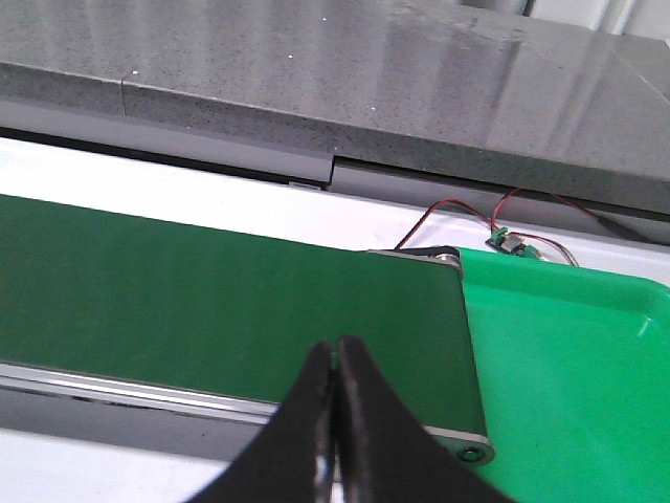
which is nearer, the point at (252, 82) or the point at (599, 378)
Format: JSON

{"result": "point at (599, 378)"}

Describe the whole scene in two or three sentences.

A dark green panel with a metallic edge sits on a white surface, with a bright green, tray-like object to its right. Red and black wires and a small green part lie behind them, in front of a speckled grey slab. A blurry dark shape reaches in from the bottom of the view.

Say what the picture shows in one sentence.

The picture shows a dark green panel beside a bright green tray-like object, with thin wires and a speckled grey slab behind them.

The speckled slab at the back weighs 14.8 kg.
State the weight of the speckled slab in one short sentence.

The speckled slab weighs 14.8 kg.

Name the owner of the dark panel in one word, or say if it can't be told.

Unknown

